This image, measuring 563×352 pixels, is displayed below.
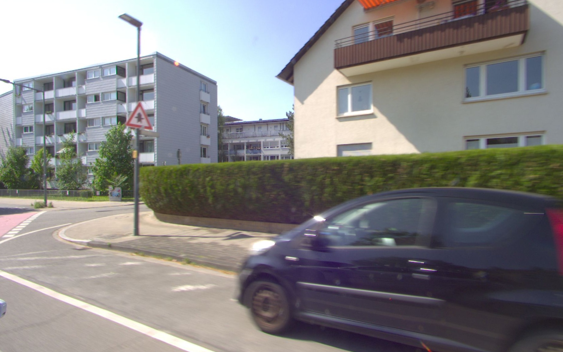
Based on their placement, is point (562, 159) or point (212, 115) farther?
point (212, 115)

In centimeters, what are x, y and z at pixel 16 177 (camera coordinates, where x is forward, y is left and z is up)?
(3307, 2790, -14)

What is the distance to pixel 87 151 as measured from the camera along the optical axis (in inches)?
1439

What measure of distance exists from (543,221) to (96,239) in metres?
9.37

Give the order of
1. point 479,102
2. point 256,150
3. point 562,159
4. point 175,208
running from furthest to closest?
point 256,150 > point 479,102 > point 175,208 > point 562,159

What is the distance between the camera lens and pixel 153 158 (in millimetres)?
33054

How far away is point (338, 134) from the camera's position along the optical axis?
1535 centimetres

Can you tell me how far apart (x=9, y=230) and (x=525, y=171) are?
1399 centimetres

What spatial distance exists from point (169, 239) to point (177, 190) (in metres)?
2.35

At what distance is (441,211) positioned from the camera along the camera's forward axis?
2.51 meters

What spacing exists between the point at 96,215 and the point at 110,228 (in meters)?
4.66

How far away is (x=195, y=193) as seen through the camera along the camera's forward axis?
9.76 m

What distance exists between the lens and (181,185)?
999cm

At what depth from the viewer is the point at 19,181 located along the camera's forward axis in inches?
1329

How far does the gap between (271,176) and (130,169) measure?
2349 cm

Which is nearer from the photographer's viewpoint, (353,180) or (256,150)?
(353,180)

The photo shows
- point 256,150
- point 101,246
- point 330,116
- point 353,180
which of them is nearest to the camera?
point 353,180

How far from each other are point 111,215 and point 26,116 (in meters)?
37.8

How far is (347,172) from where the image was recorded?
7.10 meters

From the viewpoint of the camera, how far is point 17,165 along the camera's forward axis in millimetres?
33348

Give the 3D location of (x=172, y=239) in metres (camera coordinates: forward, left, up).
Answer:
(8.17, 2.86, -1.59)

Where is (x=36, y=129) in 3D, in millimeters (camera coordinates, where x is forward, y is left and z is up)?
(40180, 31344, 5675)
